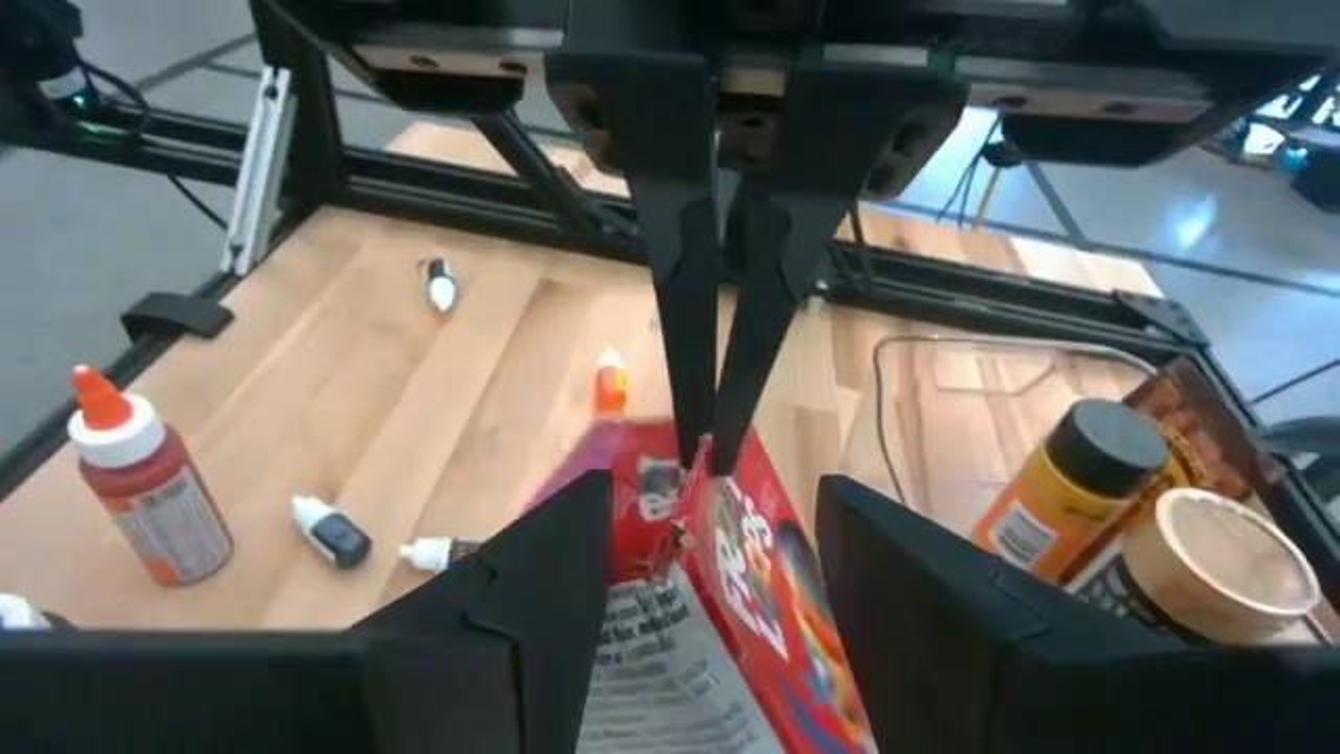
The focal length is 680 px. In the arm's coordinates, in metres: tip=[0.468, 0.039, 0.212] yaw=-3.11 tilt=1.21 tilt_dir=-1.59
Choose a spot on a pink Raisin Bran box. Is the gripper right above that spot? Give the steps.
Pink Raisin Bran box: at (719, 673)
Spot straight below the gripper: (718, 535)
Gap right in the image: about 0.001 m
Gap up in the image: about -0.017 m
Image right, in the arm's axes = (cos(yaw), sin(yaw)) = (cos(-3.11), sin(-3.11)) = (-1.000, -0.032)
Image up, in the arm's axes = (-sin(yaw), cos(yaw)) = (0.032, -1.000)
Move = gap right * image right + gap up * image up = 0.001 * (-1.000, -0.032) + (-0.017) * (0.032, -1.000) = (-0.002, 0.017) m
Goal = tip + move = (0.468, 0.039) + (-0.002, 0.017) = (0.466, 0.056) m
Length of the move = sqrt((-0.002)^2 + 0.017^2) = 0.017 m
Lined up (within 0.02 m)? 0.017 < 0.02, so yes
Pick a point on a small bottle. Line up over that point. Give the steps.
Small bottle: at (137, 468)
Spot straight below the gripper: (718, 535)
Gap right in the image: about -0.203 m
Gap up in the image: about 0.106 m
Image right, in the arm's axes = (cos(yaw), sin(yaw)) = (cos(-3.11), sin(-3.11)) = (-1.000, -0.032)
Image up, in the arm's axes = (-sin(yaw), cos(yaw)) = (0.032, -1.000)
Move = gap right * image right + gap up * image up = -0.203 * (-1.000, -0.032) + 0.106 * (0.032, -1.000) = (0.206, -0.100) m
Goal = tip + move = (0.468, 0.039) + (0.206, -0.100) = (0.674, -0.061) m
Length of the move = sqrt(0.206^2 + (-0.100)^2) = 0.229 m
Lined up to begin with (within 0.02 m)? 0.229 >= 0.02, so no
